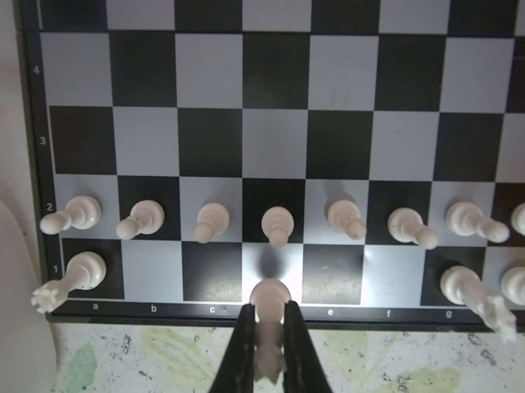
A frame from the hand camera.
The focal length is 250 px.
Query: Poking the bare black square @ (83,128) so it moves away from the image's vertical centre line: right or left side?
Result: right
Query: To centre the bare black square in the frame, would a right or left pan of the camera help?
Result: left
